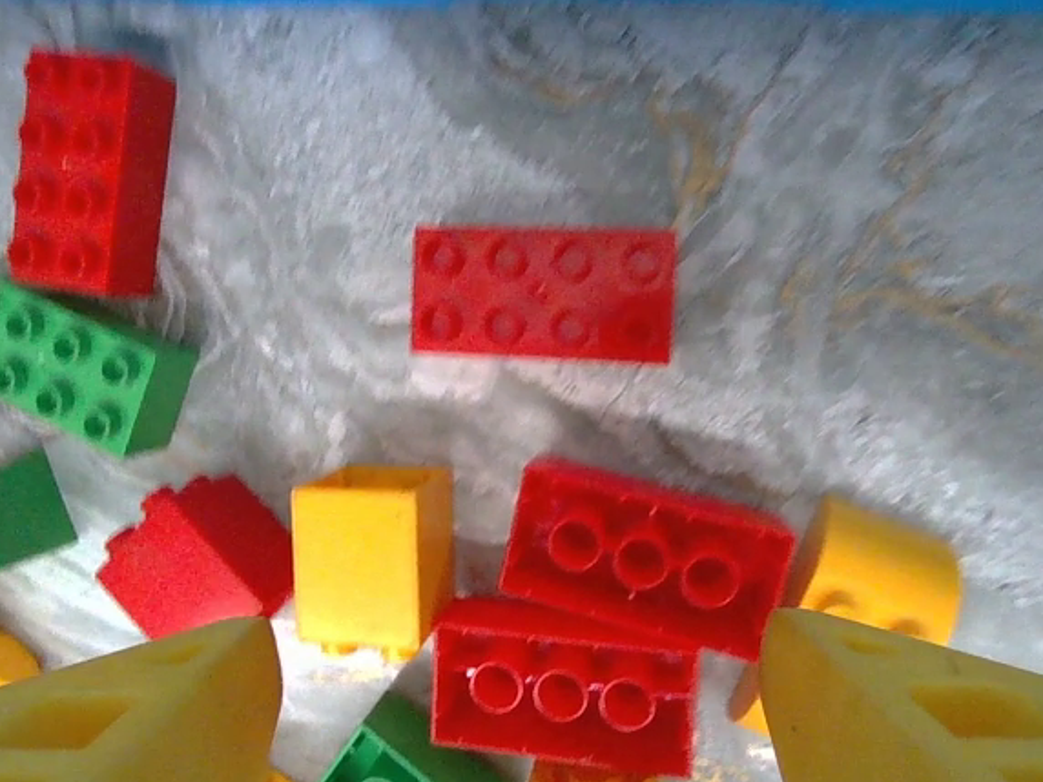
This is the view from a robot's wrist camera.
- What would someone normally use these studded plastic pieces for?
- They are snapped together to build toy models and structures.
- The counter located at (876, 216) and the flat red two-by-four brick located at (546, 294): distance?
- ~8.3 centimeters
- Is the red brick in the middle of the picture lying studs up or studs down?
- Studs up
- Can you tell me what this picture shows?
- Red, green and yellow toy building bricks are scattered on a grey marble-patterned surface, with the yellow tips of a gripper at the bottom corners.
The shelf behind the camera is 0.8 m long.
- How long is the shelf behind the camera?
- 0.8 m
